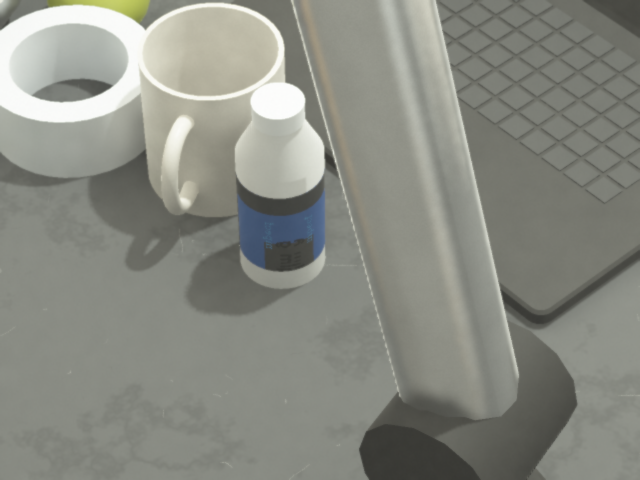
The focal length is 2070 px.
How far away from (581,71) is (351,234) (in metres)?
0.203

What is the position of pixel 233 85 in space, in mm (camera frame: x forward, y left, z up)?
(1307, 55, 98)

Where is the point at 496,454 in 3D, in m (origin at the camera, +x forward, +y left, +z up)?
(0.982, -0.084, -0.102)

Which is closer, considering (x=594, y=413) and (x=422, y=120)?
(x=422, y=120)

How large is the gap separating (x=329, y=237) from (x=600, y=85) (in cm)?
21.5

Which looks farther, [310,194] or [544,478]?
[310,194]

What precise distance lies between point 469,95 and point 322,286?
181 mm

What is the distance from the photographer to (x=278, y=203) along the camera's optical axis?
118.0 cm

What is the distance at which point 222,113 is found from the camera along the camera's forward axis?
3.978 feet

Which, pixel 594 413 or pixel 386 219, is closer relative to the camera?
pixel 386 219

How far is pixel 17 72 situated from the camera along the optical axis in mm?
1326

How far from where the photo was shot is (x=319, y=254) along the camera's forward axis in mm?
1230

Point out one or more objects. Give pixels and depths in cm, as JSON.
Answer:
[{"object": "mug", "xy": [199, 124], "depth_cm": 121.8}]

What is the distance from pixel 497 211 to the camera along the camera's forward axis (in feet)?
4.130

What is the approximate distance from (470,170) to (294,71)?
1.448ft

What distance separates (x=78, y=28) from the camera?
133.2 cm

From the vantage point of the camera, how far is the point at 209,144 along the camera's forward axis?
1230mm

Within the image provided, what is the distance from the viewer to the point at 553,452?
1.146 meters
